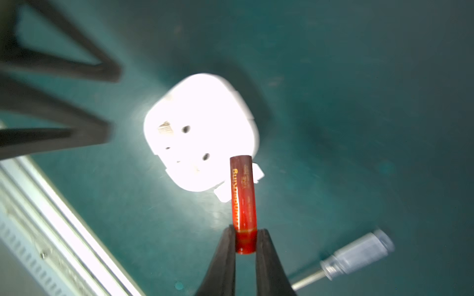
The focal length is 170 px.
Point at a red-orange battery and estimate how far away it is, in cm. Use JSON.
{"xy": [244, 214], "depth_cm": 8.9}
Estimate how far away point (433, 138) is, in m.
0.170
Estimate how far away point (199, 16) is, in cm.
18.1
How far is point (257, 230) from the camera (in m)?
0.089
